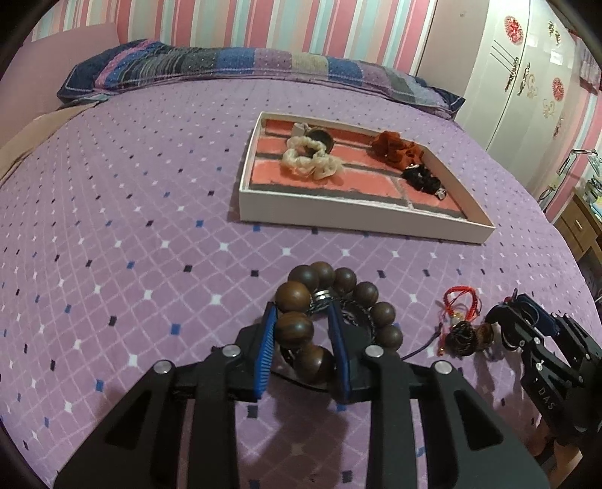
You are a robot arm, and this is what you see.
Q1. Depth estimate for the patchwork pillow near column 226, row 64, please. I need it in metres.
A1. 0.715 m.

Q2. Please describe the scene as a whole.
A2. A bed covered with a purple sheet in a diamond pattern holds a brown beaded loop, a small item with red cord, and a white-sided box with a brick-patterned base containing hair ties. Black gripper jaws reach in from the bottom, and another black mechanical device is visible at the right. Striped wallpaper and a pale cabinet with red decorations stand in the background.

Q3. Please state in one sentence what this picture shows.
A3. The picture shows a black robotic gripper in front of a string of brown beads on a bed, with a shallow box of hair ties behind it.

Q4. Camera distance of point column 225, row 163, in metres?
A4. 0.274 m.

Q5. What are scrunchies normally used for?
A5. They are normally used for tying back hair.

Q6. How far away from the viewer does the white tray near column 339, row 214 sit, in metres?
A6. 0.209 m.

